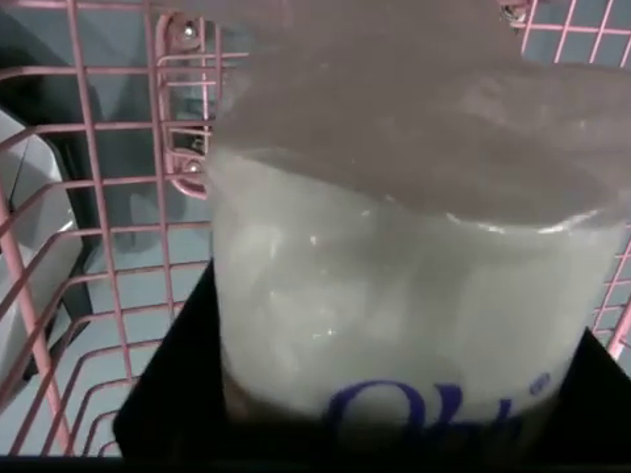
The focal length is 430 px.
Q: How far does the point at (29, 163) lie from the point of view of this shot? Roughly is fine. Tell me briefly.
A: In camera coordinates, the point at (29, 163) has a depth of 0.52 metres.
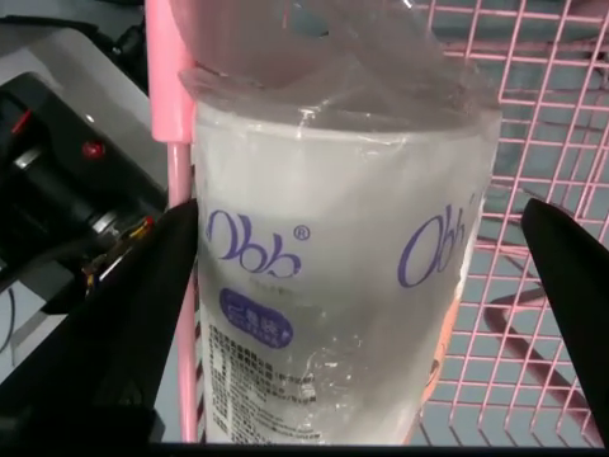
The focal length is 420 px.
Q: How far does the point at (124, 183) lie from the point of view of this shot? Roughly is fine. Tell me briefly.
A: In camera coordinates, the point at (124, 183) has a depth of 0.66 metres.
